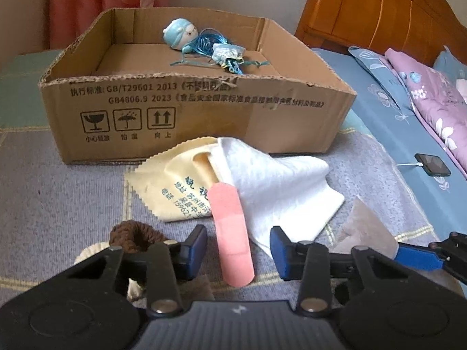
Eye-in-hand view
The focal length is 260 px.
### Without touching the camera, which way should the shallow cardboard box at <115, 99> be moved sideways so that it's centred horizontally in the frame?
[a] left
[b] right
[b]

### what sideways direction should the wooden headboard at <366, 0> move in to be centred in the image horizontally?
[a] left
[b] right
[a]

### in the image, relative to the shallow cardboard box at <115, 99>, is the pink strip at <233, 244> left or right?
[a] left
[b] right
[b]

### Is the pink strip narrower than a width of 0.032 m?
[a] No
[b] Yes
[b]

